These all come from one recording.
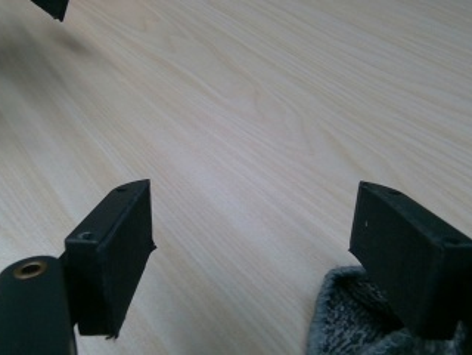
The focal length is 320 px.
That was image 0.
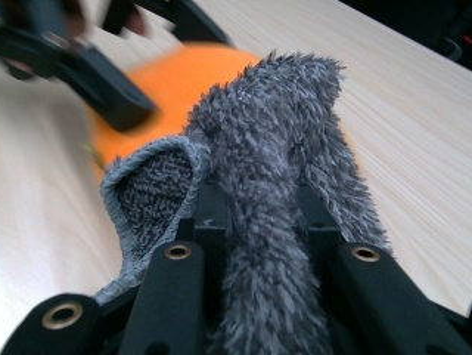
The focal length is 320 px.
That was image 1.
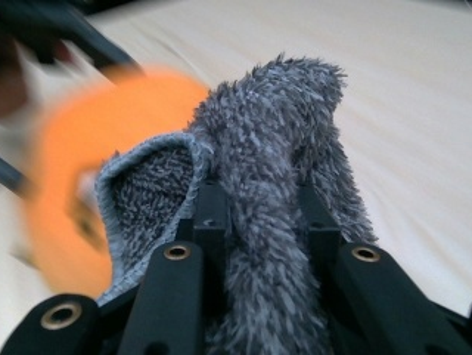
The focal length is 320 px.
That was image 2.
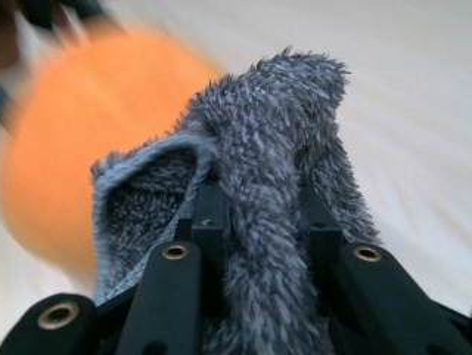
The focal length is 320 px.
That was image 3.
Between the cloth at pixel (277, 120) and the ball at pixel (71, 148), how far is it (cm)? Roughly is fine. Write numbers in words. nine centimetres
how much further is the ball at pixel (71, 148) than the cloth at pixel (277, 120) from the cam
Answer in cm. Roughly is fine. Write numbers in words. four centimetres
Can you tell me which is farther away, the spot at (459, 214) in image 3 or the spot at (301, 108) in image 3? the spot at (459, 214) in image 3
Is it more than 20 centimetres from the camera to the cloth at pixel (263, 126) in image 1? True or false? false
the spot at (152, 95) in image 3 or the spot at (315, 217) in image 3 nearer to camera the spot at (315, 217) in image 3
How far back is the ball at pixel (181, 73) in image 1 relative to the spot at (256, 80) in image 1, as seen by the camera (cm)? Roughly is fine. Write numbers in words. four centimetres
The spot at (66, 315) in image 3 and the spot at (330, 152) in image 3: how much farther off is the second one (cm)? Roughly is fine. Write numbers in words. four centimetres
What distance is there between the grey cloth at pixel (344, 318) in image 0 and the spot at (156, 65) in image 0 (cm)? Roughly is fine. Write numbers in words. twenty-one centimetres
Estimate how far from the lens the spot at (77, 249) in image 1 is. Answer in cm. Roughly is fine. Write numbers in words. seventeen centimetres
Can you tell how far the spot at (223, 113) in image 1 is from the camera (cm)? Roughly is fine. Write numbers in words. ten centimetres
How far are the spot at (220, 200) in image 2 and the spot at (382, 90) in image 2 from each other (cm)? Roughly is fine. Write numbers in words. twenty-seven centimetres
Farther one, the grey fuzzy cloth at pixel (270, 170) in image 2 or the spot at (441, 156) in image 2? the spot at (441, 156) in image 2
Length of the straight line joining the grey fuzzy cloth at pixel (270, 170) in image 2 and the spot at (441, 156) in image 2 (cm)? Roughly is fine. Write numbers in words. twenty-one centimetres
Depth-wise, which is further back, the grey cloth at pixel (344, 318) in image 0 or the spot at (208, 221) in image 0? the spot at (208, 221) in image 0
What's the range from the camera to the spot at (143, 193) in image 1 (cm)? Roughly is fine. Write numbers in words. eleven centimetres
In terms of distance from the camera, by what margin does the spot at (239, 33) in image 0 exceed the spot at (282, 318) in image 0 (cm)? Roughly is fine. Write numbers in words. fifteen centimetres
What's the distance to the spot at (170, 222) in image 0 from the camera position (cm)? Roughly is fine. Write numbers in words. sixteen centimetres
